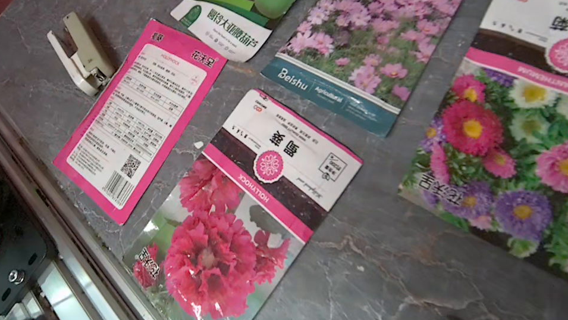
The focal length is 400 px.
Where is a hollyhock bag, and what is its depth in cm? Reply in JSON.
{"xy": [229, 229], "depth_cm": 30.7}
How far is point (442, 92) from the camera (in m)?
0.288
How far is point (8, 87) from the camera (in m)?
0.494
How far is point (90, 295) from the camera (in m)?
0.332
